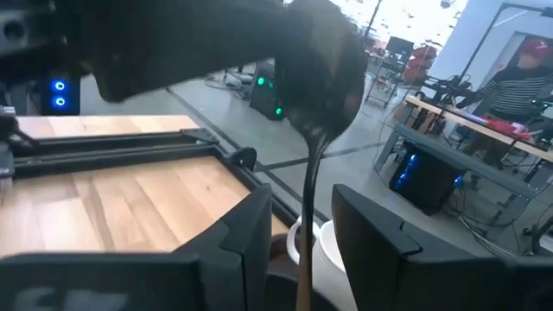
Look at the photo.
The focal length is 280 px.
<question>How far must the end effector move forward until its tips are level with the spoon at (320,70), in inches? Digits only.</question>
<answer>0.6</answer>
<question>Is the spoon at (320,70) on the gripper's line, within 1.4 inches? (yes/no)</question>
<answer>No.</answer>
